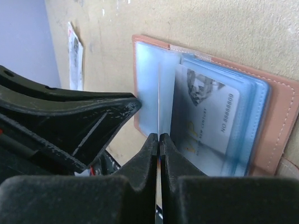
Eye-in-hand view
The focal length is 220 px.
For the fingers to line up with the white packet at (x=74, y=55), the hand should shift 16.0 centimeters left.
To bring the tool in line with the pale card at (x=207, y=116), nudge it right.
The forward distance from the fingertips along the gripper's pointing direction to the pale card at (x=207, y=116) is 0.7 centimeters.
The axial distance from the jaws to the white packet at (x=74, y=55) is 26.0 centimeters.
